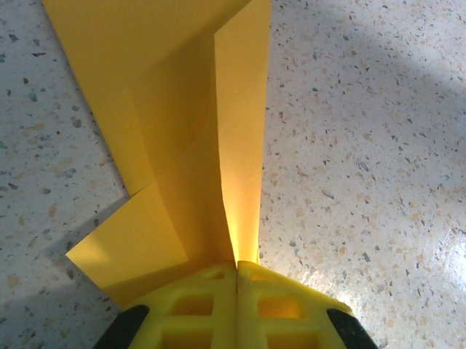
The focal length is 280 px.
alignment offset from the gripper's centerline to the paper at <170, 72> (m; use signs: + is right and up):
-0.027, 0.058
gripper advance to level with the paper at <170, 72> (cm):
5.2
